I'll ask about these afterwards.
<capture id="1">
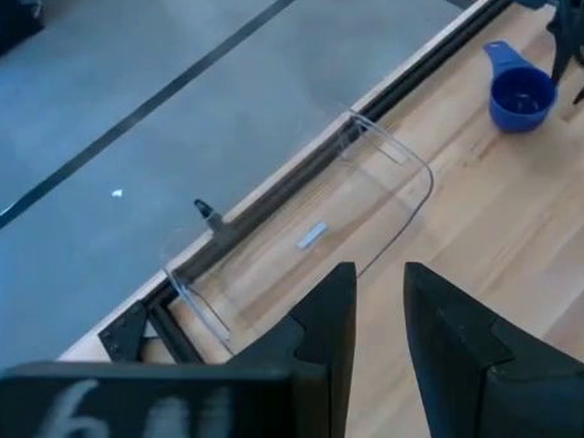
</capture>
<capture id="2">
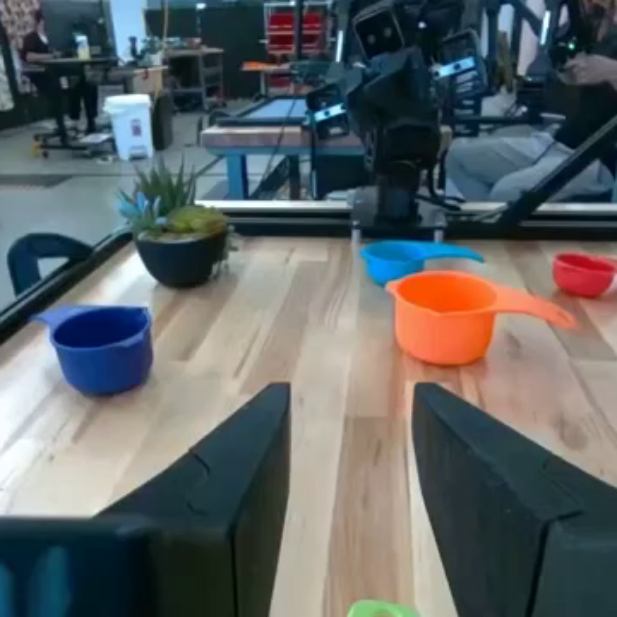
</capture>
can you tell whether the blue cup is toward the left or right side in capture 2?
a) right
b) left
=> b
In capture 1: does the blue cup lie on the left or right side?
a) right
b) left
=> a
